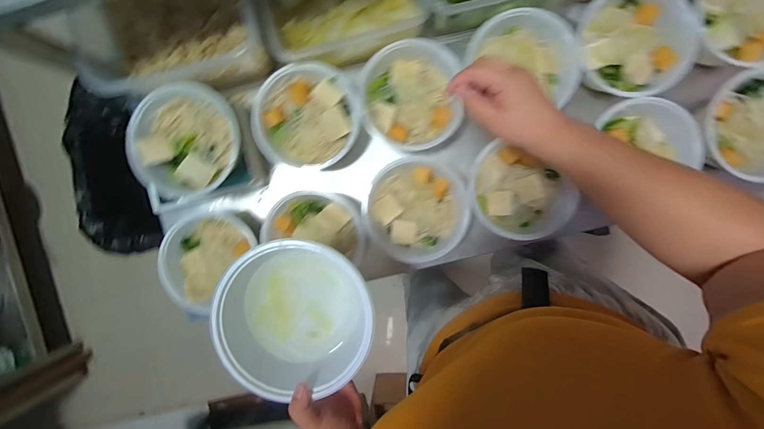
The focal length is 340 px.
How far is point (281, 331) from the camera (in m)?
0.38
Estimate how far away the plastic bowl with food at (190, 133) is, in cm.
55.7
